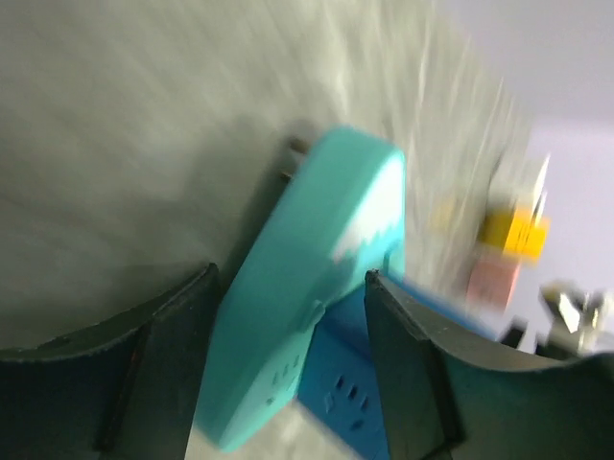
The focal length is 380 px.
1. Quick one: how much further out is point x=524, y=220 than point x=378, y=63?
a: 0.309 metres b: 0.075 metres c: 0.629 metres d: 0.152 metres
a
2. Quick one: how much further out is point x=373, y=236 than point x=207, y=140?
0.023 metres
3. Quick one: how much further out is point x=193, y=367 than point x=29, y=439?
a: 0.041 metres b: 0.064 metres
b
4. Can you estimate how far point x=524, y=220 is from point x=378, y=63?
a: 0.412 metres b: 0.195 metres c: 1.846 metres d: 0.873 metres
a
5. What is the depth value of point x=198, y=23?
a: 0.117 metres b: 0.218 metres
a
